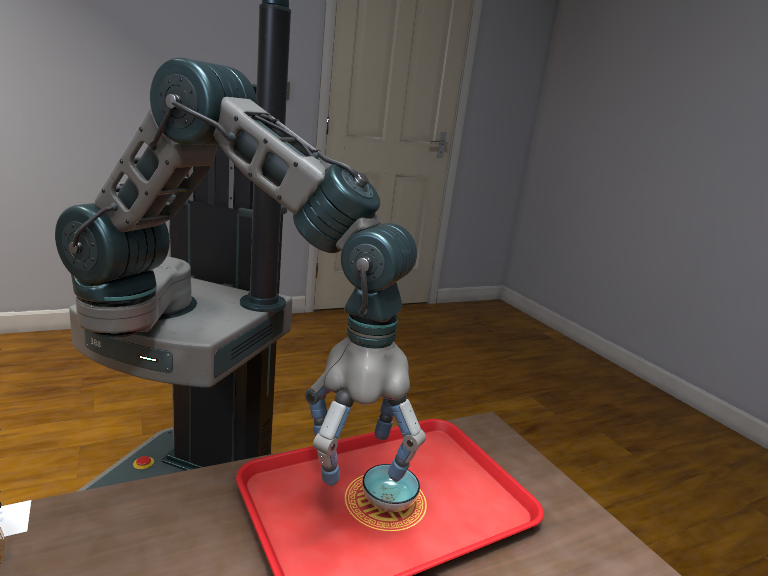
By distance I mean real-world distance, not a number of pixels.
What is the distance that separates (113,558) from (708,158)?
2647mm

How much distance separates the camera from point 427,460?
84.5 cm

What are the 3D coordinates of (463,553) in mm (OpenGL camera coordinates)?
(100, -334, -651)

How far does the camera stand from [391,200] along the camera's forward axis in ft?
9.94

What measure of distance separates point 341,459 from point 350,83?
230.4 cm

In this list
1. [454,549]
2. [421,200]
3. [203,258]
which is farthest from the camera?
[421,200]

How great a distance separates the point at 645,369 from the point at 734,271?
2.158ft

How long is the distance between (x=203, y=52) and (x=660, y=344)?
2.60 m

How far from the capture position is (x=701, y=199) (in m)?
2.38

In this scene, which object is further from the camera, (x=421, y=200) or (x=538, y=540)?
(x=421, y=200)

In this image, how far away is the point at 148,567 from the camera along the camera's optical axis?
1.977 ft

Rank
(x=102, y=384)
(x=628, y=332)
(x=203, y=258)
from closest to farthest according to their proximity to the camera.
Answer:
(x=203, y=258) → (x=102, y=384) → (x=628, y=332)

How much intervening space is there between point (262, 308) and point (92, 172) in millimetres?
1796

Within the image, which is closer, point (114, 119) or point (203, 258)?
point (203, 258)

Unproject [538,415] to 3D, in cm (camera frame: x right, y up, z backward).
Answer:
(66.1, -54.6, -221.4)

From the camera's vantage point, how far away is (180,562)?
2.014ft

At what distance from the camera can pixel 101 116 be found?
88.97 inches

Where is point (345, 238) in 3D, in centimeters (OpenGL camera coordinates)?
(-4.3, 5.5, -57.6)

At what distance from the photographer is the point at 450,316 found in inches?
126.62

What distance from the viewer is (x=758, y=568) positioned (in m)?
1.53

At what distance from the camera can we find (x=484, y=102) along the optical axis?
3082 mm

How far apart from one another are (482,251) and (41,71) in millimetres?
2541

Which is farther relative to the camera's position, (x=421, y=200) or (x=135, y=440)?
(x=421, y=200)
